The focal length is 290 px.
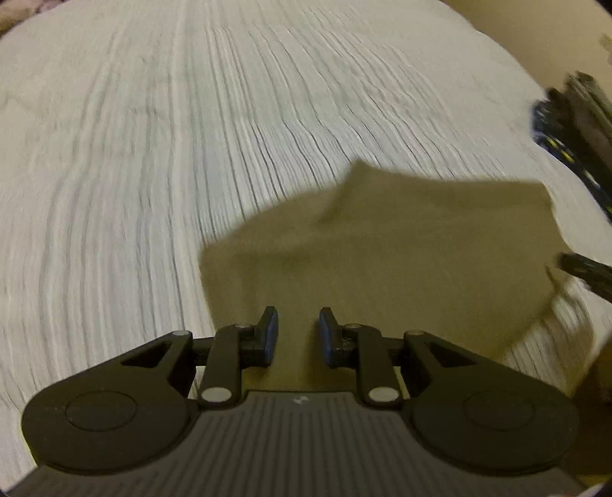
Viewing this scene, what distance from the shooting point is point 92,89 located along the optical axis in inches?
9.89

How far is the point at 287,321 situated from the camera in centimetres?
17.0

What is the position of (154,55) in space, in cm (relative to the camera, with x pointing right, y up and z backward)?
(-20.2, 27.4, -28.1)

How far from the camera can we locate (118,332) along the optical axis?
6.77 inches

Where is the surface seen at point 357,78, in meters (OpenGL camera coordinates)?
(0.066, 0.214, -0.294)

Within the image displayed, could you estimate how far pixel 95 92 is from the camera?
0.819 ft

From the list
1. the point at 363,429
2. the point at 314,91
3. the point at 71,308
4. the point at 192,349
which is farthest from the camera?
the point at 314,91

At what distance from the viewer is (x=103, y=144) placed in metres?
0.224

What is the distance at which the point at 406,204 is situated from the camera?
0.210 meters

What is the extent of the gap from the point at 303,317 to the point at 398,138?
0.667 ft

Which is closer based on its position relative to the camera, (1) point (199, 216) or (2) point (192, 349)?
(2) point (192, 349)

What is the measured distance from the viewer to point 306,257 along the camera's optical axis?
185 mm

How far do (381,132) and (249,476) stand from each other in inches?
11.44

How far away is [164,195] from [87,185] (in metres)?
0.090

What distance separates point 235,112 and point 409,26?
1.385 feet

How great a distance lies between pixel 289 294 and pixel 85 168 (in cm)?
23.6

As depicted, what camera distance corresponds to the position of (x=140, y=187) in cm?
21.3

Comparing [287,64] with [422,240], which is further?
[287,64]

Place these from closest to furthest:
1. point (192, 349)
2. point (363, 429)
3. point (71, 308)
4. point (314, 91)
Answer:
1. point (363, 429)
2. point (192, 349)
3. point (71, 308)
4. point (314, 91)

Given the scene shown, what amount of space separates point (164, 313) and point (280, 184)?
13.1 cm

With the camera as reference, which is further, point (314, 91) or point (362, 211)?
point (314, 91)

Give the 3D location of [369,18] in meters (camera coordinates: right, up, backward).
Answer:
(0.121, 0.430, -0.375)

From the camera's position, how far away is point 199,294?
0.179 metres
